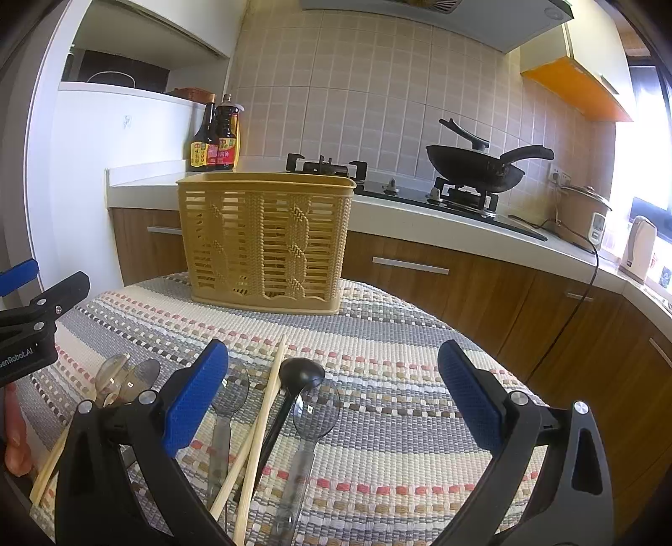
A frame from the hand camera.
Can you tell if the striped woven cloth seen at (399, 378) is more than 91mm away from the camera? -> yes
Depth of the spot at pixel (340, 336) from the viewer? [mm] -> 265mm
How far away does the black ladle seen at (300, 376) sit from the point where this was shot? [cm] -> 20.0cm
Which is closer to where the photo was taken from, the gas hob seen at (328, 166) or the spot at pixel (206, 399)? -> the spot at pixel (206, 399)
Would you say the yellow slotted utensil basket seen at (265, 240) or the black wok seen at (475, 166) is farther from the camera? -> the black wok
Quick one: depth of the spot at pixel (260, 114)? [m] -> 0.862m
